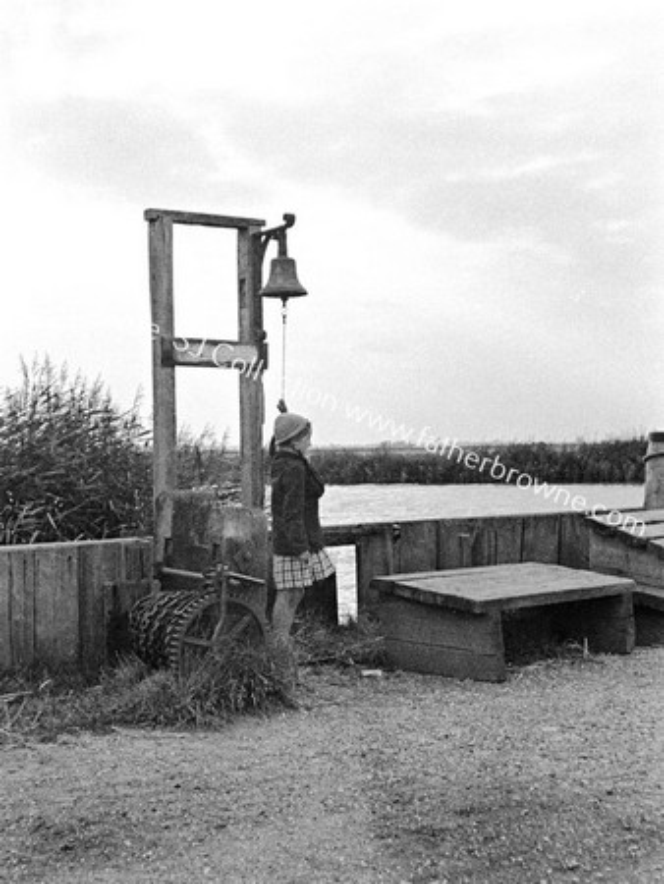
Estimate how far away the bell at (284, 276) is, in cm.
750.8
